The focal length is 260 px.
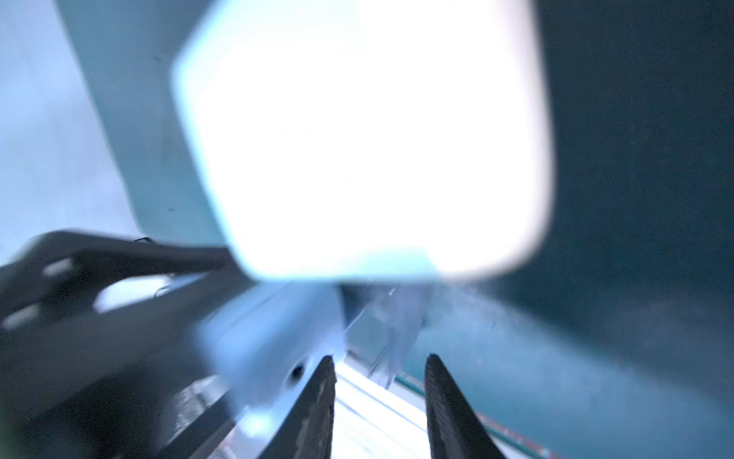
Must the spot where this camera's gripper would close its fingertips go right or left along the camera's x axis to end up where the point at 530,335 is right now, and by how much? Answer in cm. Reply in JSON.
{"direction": "right", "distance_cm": 6.6}

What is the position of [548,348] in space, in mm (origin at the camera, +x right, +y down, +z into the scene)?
(72, 47, 106)

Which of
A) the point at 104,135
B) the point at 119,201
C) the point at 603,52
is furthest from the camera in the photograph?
the point at 119,201

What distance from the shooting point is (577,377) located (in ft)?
0.337

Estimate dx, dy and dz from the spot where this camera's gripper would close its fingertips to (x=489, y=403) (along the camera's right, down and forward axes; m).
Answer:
(0.059, 0.034, 0.036)

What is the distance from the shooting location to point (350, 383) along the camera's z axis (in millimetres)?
202

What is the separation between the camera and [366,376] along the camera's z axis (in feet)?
0.612

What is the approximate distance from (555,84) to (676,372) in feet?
0.315

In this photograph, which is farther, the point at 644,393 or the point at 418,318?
the point at 418,318

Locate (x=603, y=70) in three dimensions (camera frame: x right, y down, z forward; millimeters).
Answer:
(66, -41, 74)

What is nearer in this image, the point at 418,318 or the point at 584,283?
the point at 584,283

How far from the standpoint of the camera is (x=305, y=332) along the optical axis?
0.100m

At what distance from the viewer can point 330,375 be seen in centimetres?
8.8

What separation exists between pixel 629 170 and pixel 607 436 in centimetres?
9.9

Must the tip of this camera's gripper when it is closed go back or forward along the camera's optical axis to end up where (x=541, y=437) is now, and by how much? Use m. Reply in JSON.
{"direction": "forward", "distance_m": 0.025}

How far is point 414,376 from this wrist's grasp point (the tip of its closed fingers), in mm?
77

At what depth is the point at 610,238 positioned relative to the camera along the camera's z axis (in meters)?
0.084

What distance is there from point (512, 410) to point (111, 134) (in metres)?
0.597

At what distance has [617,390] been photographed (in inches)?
3.76

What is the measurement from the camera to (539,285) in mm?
101

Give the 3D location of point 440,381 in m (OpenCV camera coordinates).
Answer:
(0.021, 0.045, 0.079)

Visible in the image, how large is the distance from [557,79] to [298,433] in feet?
0.385

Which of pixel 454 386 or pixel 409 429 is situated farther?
pixel 409 429

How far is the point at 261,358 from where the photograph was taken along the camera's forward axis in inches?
3.48

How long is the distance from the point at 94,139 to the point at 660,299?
2.236 feet

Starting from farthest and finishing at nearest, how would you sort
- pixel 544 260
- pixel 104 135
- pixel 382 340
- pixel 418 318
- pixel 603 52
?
pixel 104 135
pixel 382 340
pixel 418 318
pixel 544 260
pixel 603 52

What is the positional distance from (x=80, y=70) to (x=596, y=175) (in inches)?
25.48
